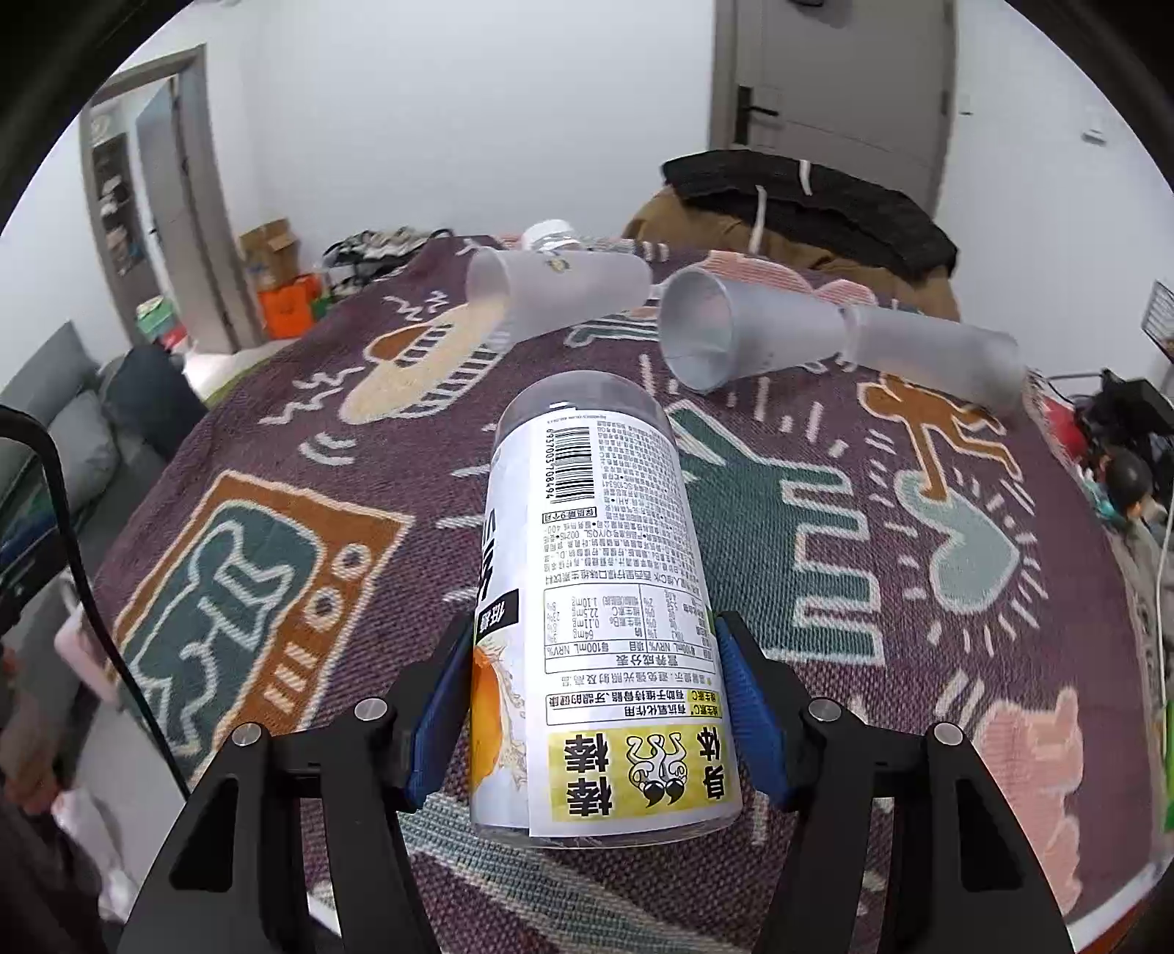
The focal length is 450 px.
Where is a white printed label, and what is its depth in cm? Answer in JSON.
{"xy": [599, 588], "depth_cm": 9.0}
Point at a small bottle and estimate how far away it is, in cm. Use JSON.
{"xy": [551, 235], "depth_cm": 37.8}
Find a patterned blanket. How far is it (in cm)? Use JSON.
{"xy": [257, 529], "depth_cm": 21.8}
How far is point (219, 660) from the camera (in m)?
0.162
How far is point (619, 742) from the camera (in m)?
0.072
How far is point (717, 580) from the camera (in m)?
0.202
